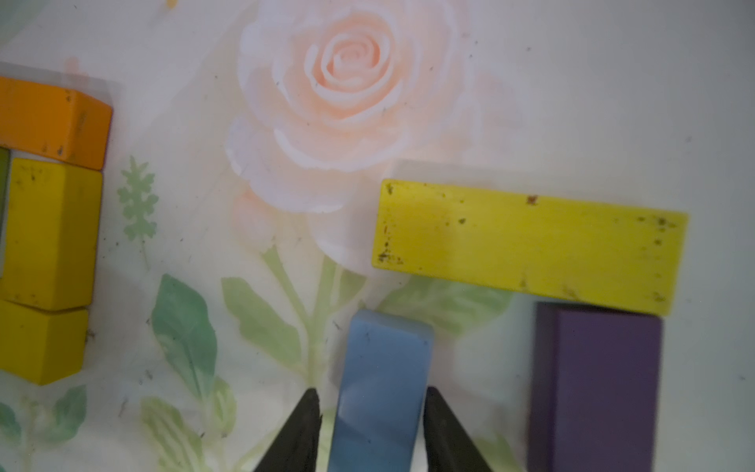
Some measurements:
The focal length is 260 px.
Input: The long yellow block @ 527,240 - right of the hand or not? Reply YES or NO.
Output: YES
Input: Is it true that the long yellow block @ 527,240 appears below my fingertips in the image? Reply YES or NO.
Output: NO
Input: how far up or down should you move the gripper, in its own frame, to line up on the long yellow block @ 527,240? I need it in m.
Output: up 0.052 m
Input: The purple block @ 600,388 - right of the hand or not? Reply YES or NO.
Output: YES
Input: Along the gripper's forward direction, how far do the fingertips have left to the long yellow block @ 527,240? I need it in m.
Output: 0.011 m
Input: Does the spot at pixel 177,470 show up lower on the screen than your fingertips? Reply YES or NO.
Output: YES
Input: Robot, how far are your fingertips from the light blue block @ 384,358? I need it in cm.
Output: 1.8 cm
